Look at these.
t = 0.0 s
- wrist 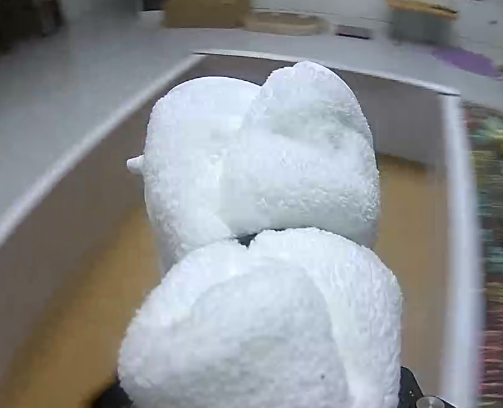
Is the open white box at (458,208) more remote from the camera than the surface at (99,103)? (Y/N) N
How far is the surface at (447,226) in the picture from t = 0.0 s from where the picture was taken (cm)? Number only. 22.5
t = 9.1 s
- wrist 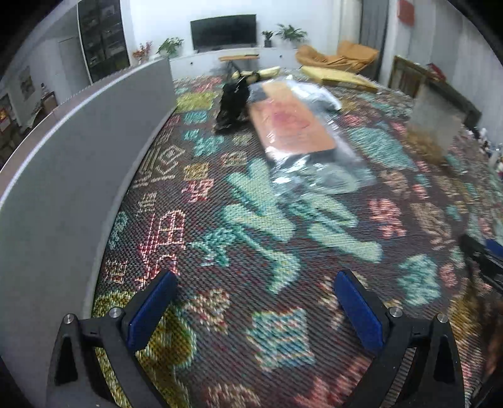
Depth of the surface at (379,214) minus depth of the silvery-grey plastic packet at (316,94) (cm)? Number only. -10.3
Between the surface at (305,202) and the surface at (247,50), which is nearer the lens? surface at (305,202)
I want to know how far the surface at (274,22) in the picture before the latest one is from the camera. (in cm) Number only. 246.7
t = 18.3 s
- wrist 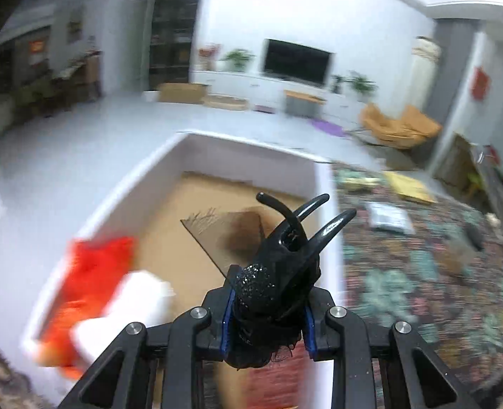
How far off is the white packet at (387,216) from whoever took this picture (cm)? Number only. 44.0
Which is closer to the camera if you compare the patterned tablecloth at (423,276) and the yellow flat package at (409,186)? patterned tablecloth
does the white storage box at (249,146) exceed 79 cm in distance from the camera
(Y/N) N
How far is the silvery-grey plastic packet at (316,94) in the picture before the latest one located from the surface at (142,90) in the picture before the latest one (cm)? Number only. 24.5
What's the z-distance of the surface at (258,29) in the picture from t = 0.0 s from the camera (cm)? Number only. 251.2
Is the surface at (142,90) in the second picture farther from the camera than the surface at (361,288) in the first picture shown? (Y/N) Y
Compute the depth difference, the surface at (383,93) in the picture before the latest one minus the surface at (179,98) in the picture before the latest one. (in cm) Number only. 7.5
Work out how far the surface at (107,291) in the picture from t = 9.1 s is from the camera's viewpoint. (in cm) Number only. 10.7
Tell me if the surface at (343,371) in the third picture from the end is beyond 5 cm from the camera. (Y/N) Y
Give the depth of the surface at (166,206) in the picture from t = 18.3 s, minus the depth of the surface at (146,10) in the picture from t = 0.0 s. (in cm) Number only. -266.9
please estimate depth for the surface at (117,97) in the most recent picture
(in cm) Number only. 263.4
